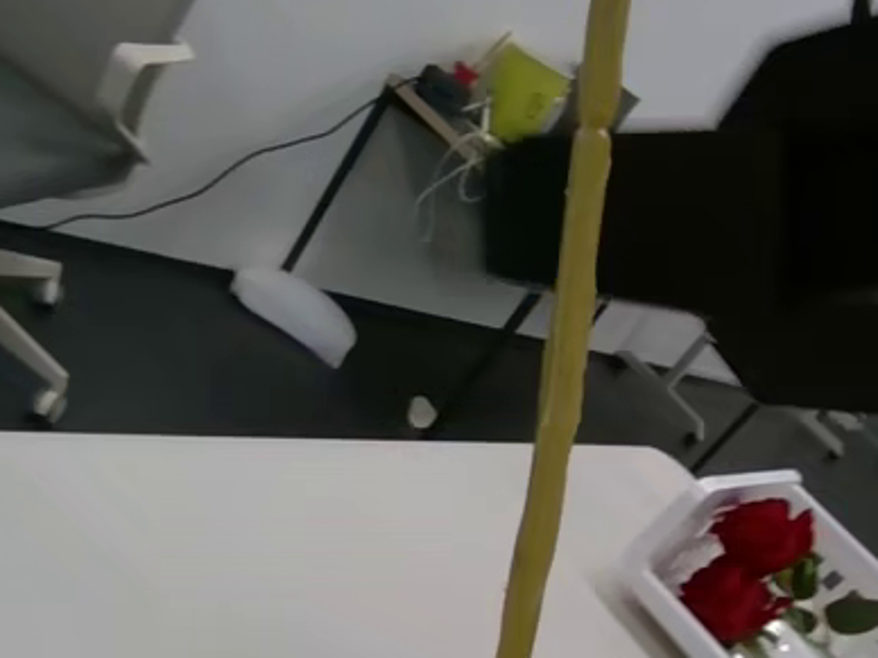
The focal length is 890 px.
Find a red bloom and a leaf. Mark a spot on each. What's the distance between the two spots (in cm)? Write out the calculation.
Red bloom: at (720, 598), depth ≈ 72.9 cm
Leaf: at (854, 611), depth ≈ 79.4 cm
Offset across the image ≈ 14.6 cm
Depth offset = 79.4 − 72.9 = 6.5 cm
Total distance = √(offset across the image² + depth offset²) = √(14.6² + 6.5²) = 16.0 cm
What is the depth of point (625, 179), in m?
0.14
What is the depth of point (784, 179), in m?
0.13
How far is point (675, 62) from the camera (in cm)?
281.9
